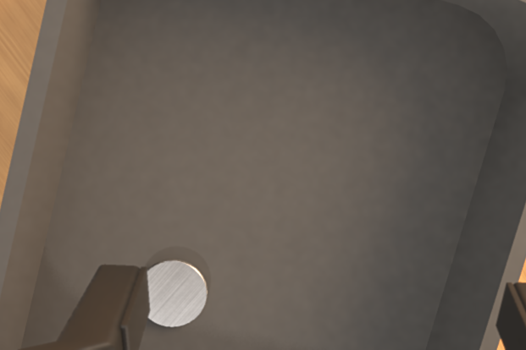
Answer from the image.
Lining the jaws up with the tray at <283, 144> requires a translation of 1 centimetre left and 0 centimetres up.
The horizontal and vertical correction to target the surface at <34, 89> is 7 centimetres left and 3 centimetres up.
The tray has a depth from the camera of 20 centimetres.
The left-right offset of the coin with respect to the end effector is 4 centimetres left.
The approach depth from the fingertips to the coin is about 5 centimetres.
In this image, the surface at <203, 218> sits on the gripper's left.
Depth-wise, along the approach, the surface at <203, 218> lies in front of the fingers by 6 centimetres.
